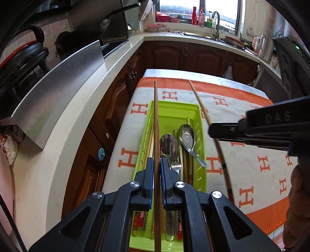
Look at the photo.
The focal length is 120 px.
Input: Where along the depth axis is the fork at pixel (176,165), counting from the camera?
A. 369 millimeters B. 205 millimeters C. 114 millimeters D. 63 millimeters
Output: B. 205 millimeters
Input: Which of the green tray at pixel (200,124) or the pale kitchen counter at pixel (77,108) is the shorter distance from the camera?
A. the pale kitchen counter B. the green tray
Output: A. the pale kitchen counter
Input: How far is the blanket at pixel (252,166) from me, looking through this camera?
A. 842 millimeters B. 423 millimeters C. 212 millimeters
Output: C. 212 millimeters
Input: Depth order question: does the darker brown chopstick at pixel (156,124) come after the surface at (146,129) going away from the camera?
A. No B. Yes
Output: A. No
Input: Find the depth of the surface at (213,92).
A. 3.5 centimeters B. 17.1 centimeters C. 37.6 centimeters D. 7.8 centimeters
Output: C. 37.6 centimeters
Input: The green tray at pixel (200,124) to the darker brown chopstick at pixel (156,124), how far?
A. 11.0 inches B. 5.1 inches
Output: B. 5.1 inches
